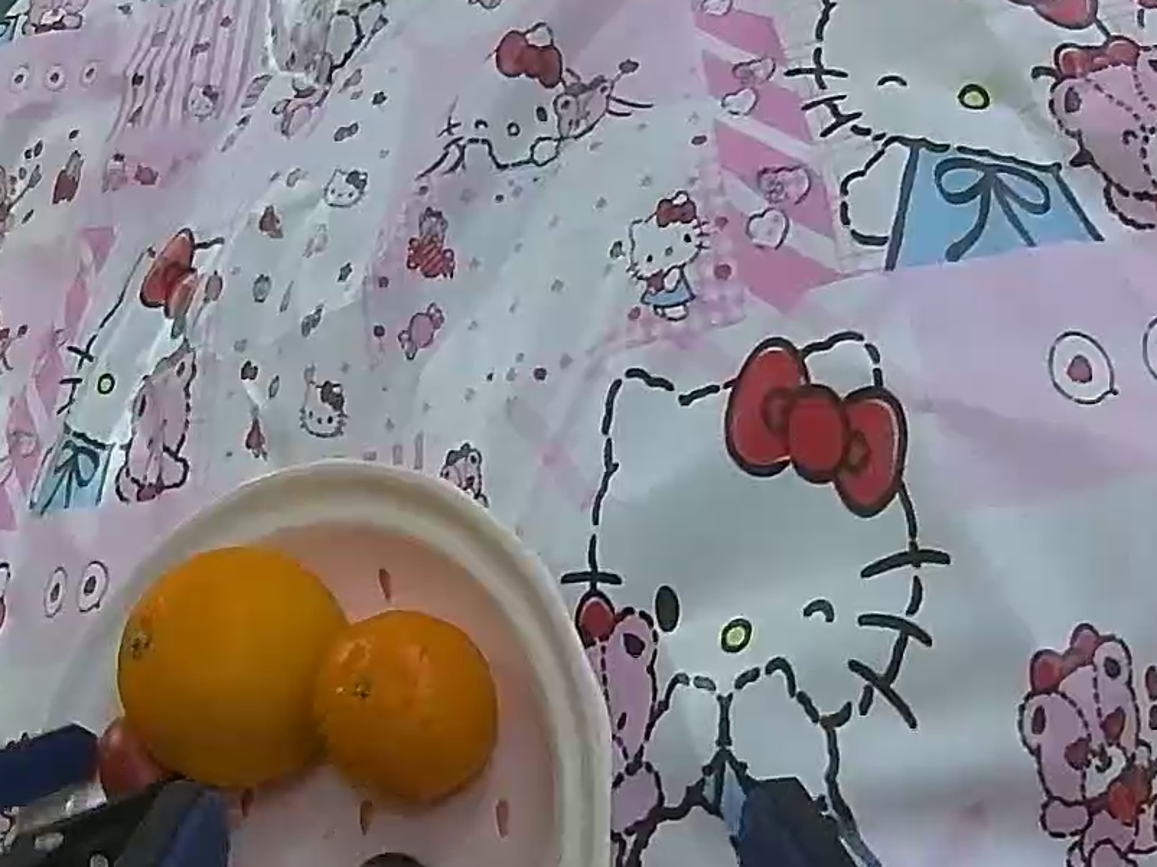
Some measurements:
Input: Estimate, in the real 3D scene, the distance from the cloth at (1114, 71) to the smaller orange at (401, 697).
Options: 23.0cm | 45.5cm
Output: 23.0cm
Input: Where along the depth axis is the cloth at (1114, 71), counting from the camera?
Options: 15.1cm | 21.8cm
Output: 15.1cm
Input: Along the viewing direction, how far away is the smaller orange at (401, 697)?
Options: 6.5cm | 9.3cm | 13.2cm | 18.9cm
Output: 18.9cm
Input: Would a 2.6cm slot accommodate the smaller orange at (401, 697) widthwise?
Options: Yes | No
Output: No
